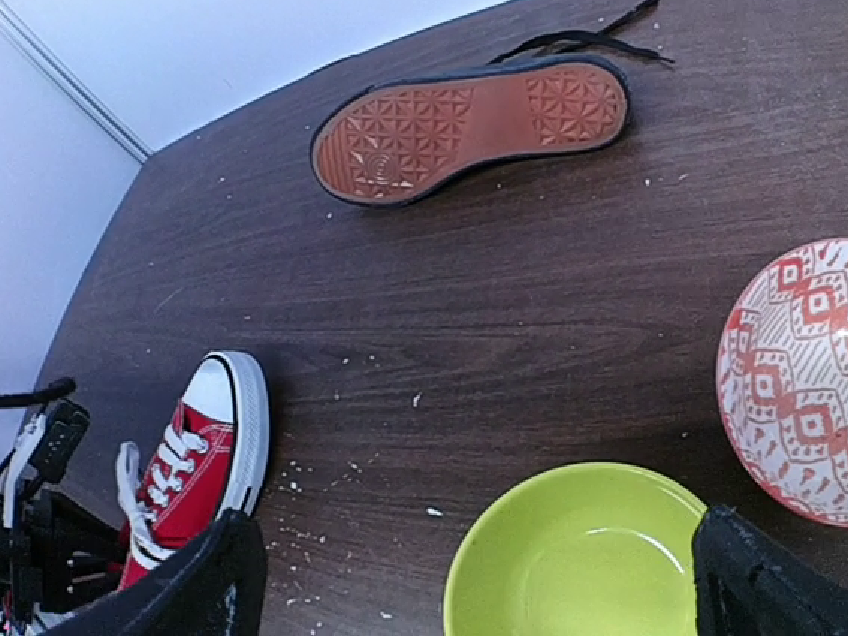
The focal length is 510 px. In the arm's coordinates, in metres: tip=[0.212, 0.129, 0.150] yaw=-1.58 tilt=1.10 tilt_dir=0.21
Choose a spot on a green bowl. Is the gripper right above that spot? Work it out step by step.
Green bowl: pixel (582, 552)
Spot straight below the gripper: (600, 567)
Offset right in the image ≈ -0.007 m
Offset up in the image ≈ 0.008 m
Image right, in the arm's axes = (cos(yaw), sin(yaw)) = (cos(-1.58), sin(-1.58)) = (-0.009, -1.000)
Image up, in the arm's axes = (-sin(yaw), cos(yaw)) = (1.000, -0.009)
Move = offset right × image right + offset up × image up = -0.007 × (-0.009, -1.000) + 0.008 × (1.000, -0.009) = (0.008, 0.007) m
New position = tip + move = (0.212, 0.129) + (0.008, 0.007) = (0.220, 0.136) m
Distance to move = √(0.008² + 0.007²) = 0.011 m
Lined up (within 0.02 m)? 0.011 < 0.02, so yes
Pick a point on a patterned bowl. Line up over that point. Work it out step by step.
Patterned bowl: pixel (827, 359)
Spot straight below the gripper: (600, 567)
Offset right in the image ≈ 0.114 m
Offset up in the image ≈ 0.064 m
Image right, in the arm's axes = (cos(yaw), sin(yaw)) = (cos(-1.58), sin(-1.58)) = (-0.009, -1.000)
Image up, in the arm's axes = (-sin(yaw), cos(yaw)) = (1.000, -0.009)
Move = offset right × image right + offset up × image up = 0.114 × (-0.009, -1.000) + 0.064 × (1.000, -0.009) = (0.063, -0.115) m
New position = tip + move = (0.212, 0.129) + (0.063, -0.115) = (0.275, 0.014) m
Distance to move = √(0.063² + (-0.115)²) = 0.131 m
Lined up to begin with (within 0.02 m)? 0.131 ≥ 0.02, so no
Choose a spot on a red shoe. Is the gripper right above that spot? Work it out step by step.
Red shoe: pixel (210, 463)
Spot straight below the gripper: (600, 567)
Offset right in the image ≈ -0.232 m
Offset up in the image ≈ 0.063 m
Image right, in the arm's axes = (cos(yaw), sin(yaw)) = (cos(-1.58), sin(-1.58)) = (-0.009, -1.000)
Image up, in the arm's axes = (-sin(yaw), cos(yaw)) = (1.000, -0.009)
Move = offset right × image right + offset up × image up = -0.232 × (-0.009, -1.000) + 0.063 × (1.000, -0.009) = (0.065, 0.231) m
New position = tip + move = (0.212, 0.129) + (0.065, 0.231) = (0.277, 0.360) m
Distance to move = √(0.065² + 0.231²) = 0.240 m
Lined up (within 0.02 m)? 0.240 ≥ 0.02, so no
